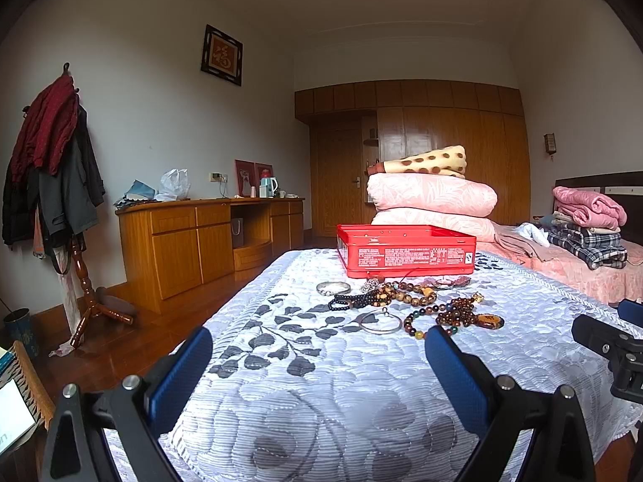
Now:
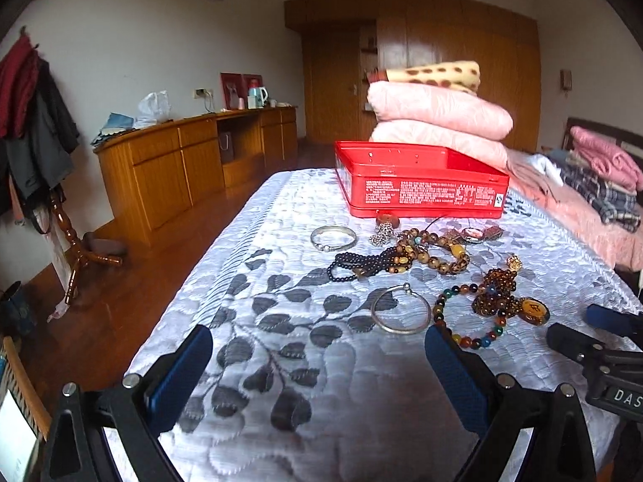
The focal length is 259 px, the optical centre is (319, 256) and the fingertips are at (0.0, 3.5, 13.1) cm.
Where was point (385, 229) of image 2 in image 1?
[372, 282]
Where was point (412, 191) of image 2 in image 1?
[394, 256]
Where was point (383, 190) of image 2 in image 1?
[372, 256]
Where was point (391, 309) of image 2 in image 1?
[373, 323]
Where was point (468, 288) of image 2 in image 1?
[432, 309]
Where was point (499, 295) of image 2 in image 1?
[456, 310]
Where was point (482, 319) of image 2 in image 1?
[442, 325]
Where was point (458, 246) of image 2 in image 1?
[429, 289]
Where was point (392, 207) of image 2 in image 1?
[379, 269]
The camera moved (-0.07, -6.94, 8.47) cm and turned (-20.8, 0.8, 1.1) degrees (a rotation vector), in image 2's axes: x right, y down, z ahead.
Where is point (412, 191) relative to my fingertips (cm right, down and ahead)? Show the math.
Same point in image 1: (394, 256)
Lens distortion: too large to triangulate
Estimated depth ≈ 30.6 cm
Right of the camera ≈ 11.7 cm
Down from the camera ≈ -8.2 cm
Offset = (right, down, depth) − fingertips = (11.7, -8.2, 30.6) − (0.0, 3.5, 13.1) = (11.7, -11.7, 17.5) cm
Would the fingertips close on that exact spot? no
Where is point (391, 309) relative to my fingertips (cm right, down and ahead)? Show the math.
Same point in image 1: (373, 323)
Lens distortion: small
Corrected for the turn = (373, 323) rotated by (20.8, -0.8, -1.1) degrees = (368, 226)
Parallax in y = 226 − 309 = -83 px
Pixels from centre = 226 − 256 = -30 px
Depth = (focal length × move down − pixels from centre × move ahead) / parallax = (259 × (-6.94) − (-30) × 8.47) / (-83) = (-1797.46 − (-254.1)) / (-83) = -1543.36 / (-83) = 18.6 cm
Right of the camera ≈ 5.4 cm
Down from the camera ≈ 4.0 cm
Offset = (right, down, depth) − fingertips = (5.4, 4.0, 18.6) − (0.0, 3.5, 13.1) = (5.4, 0.5, 5.5) cm
Would the fingertips close on that exact spot? no
